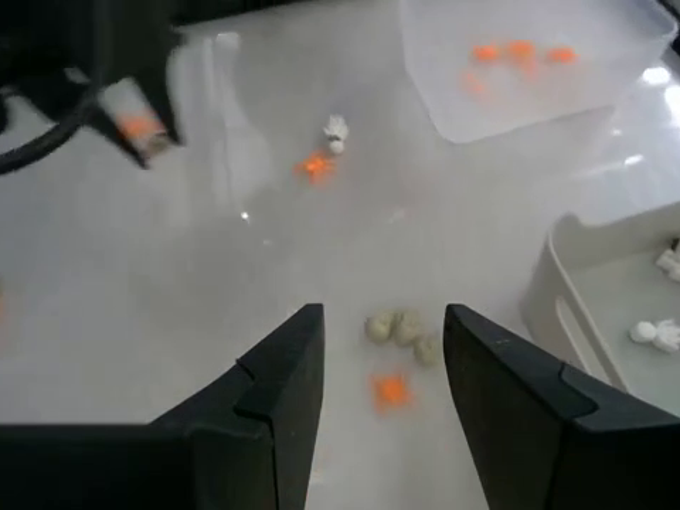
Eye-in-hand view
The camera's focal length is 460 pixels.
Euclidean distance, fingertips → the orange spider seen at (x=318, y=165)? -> ~27.7 cm
